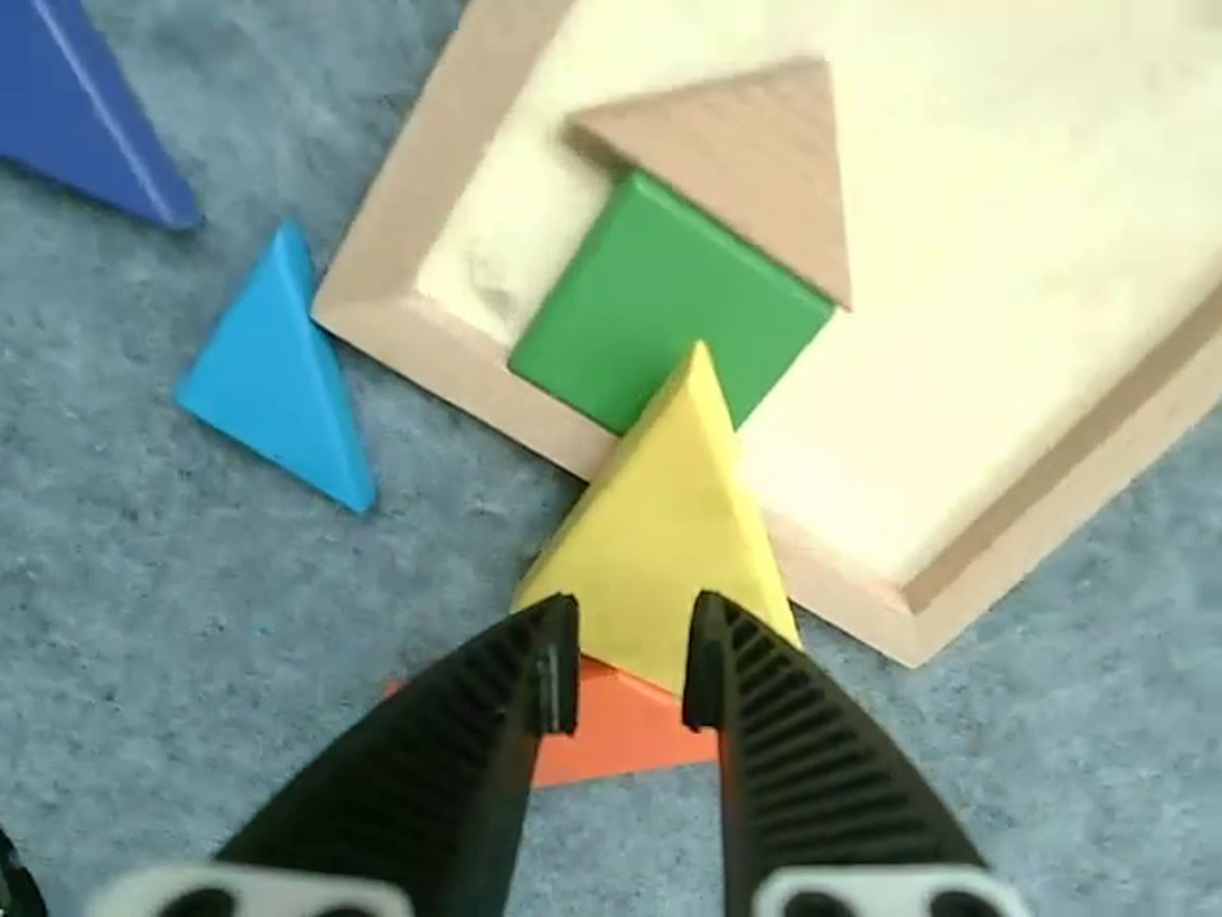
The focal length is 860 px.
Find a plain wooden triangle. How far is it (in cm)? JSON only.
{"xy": [734, 165], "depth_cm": 11.7}
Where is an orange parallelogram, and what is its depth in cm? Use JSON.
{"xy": [592, 744], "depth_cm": 16.6}
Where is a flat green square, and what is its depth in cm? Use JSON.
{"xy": [669, 306], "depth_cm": 12.6}
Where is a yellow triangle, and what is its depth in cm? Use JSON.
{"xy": [661, 526], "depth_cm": 13.1}
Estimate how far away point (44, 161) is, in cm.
11.8
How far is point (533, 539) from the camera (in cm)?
15.5
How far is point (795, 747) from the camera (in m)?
0.09
